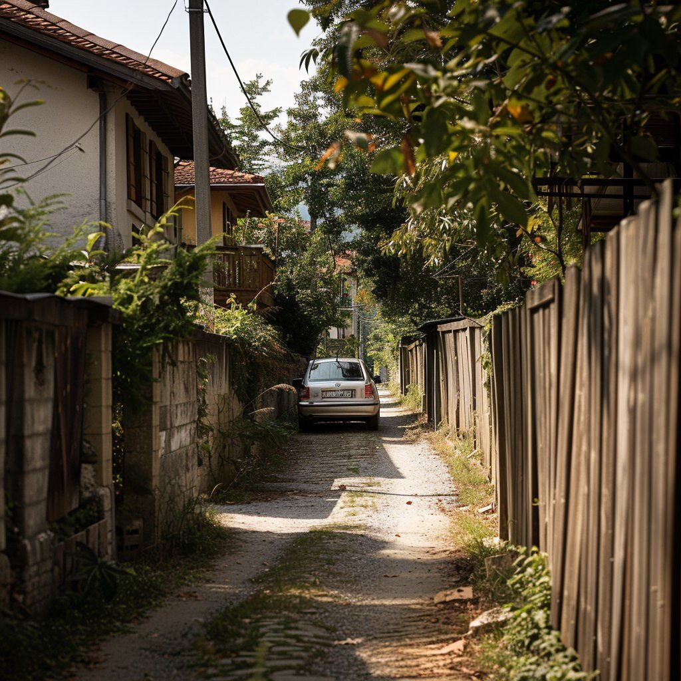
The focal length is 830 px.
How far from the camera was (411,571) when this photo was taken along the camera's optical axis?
6.41 m

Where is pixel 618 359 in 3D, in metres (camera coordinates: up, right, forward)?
(-0.07, 1.08, 3.23)

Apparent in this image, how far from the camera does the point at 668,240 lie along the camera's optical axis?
2.58m

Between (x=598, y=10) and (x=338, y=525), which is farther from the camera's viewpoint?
(x=338, y=525)

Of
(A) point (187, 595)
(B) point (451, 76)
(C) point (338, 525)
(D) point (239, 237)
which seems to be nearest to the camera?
(B) point (451, 76)

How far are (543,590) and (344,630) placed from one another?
1178mm

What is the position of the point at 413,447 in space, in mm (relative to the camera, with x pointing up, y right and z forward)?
(-1917, 1312, 14859)

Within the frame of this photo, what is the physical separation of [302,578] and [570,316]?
2.99m

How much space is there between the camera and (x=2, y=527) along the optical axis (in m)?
4.18

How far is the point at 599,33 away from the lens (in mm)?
3932

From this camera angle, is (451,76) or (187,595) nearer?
(451,76)

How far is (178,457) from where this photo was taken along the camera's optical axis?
24.2ft

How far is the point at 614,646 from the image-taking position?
3199 millimetres

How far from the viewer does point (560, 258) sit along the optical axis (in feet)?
23.4

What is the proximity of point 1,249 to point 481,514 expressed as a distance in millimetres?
5318

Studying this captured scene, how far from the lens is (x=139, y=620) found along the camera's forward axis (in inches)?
195

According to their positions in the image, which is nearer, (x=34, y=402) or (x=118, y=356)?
(x=34, y=402)

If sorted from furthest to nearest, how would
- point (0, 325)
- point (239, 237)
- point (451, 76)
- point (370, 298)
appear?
point (370, 298) → point (239, 237) → point (0, 325) → point (451, 76)

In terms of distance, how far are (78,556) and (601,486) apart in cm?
319

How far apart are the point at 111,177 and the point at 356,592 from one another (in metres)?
9.30

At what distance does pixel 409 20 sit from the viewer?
235 inches

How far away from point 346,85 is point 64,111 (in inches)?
427

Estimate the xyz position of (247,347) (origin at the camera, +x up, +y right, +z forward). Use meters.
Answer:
(-0.10, -1.31, 11.72)
